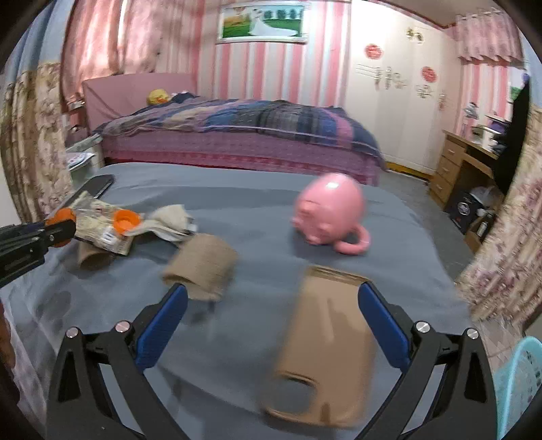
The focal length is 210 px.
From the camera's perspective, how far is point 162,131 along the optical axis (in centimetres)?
111.8

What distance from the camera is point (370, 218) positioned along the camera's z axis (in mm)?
302

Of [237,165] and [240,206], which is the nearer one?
[240,206]

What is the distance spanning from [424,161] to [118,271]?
9.799 feet

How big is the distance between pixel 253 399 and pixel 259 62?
10.798 ft

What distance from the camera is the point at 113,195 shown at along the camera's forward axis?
304mm

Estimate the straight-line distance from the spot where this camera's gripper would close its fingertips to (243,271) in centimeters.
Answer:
8.6

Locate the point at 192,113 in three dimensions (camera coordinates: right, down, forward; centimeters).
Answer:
(-53.1, -72.4, 119.2)

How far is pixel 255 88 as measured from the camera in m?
2.593

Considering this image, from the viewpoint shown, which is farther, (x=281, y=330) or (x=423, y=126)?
(x=423, y=126)

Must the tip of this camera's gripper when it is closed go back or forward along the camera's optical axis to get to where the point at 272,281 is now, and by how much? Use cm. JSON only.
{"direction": "forward", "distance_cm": 7.1}

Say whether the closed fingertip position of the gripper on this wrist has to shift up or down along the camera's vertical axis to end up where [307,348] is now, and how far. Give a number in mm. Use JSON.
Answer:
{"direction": "down", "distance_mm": 64}

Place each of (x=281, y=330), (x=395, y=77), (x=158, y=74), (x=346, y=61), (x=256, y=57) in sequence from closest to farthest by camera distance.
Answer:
(x=281, y=330)
(x=395, y=77)
(x=158, y=74)
(x=346, y=61)
(x=256, y=57)

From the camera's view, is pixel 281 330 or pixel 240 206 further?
pixel 240 206

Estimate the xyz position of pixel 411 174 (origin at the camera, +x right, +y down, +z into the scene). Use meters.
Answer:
(1.819, -0.617, 2.217)

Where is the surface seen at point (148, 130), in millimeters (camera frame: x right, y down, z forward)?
(-820, -615, 1123)

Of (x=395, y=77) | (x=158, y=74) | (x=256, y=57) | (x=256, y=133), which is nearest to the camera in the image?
(x=256, y=133)

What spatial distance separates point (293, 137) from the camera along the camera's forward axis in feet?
3.379

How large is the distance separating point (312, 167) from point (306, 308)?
39.74 inches

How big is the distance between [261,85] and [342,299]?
3.133m

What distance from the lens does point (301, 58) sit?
2.223 meters

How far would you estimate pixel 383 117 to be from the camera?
1.960 meters

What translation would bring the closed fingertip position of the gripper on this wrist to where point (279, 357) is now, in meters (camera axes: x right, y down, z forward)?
(0.005, 0.068, 0.008)

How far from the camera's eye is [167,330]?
0.078 metres

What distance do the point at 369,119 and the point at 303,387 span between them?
100.98 inches

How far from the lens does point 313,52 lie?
2.140 meters

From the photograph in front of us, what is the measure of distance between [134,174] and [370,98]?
244.4 centimetres
